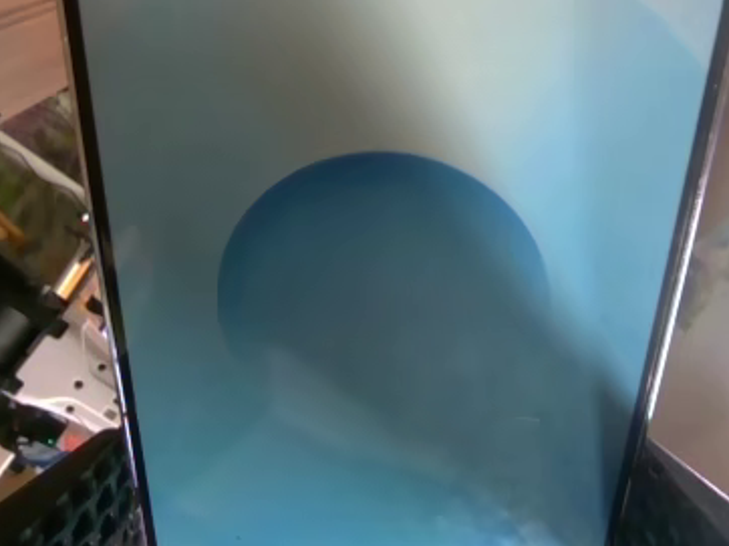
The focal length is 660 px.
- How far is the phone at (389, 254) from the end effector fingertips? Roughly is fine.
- 4 centimeters
